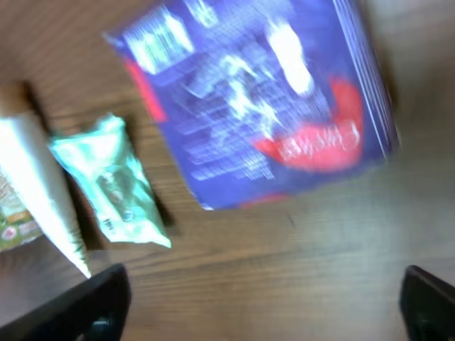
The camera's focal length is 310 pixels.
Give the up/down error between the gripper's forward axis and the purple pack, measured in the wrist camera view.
Looks like 5.2 centimeters up.
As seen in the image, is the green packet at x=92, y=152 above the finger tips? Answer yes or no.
Yes.
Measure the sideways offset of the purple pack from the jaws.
Should be 0.5 centimeters to the left.
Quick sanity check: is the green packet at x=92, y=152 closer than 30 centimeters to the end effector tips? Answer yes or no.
yes
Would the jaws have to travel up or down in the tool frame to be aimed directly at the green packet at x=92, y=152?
Go down.
